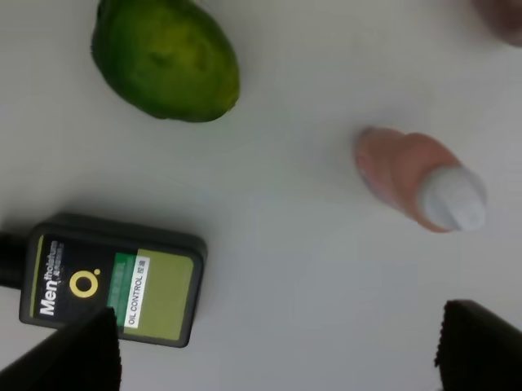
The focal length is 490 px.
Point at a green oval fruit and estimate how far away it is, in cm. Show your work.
Position in the image: (165, 58)
Edges: (94, 61), (237, 61)
Span in pixels = 237 − 94 = 143 px
True span ≈ 7.9 cm
Depth = focal length × true span / span in pixels = 490 × 7.9 / 143 = 27.1 cm
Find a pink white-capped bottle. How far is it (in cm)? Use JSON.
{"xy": [416, 183], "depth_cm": 22.9}
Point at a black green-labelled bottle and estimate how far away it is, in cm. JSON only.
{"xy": [114, 279], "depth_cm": 30.1}
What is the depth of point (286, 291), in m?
0.343
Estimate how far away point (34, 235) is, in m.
0.297
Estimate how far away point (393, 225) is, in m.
0.336
